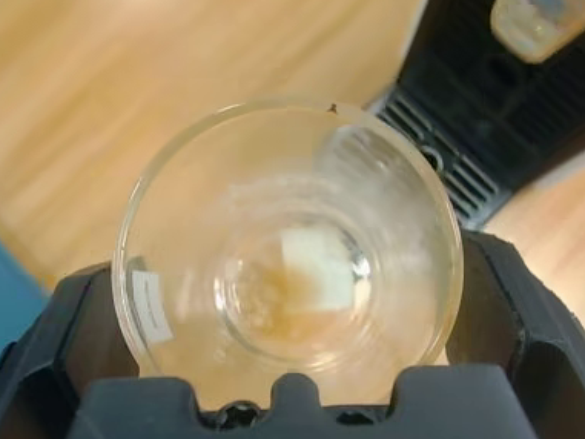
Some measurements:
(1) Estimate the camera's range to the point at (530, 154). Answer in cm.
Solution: Close to 20.4cm.
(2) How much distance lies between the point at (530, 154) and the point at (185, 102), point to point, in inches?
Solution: 7.2in
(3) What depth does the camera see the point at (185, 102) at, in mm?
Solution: Roughly 272mm from the viewpoint.
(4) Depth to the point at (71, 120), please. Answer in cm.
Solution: Close to 27.1cm.
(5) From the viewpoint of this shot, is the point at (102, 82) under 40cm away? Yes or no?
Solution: Yes
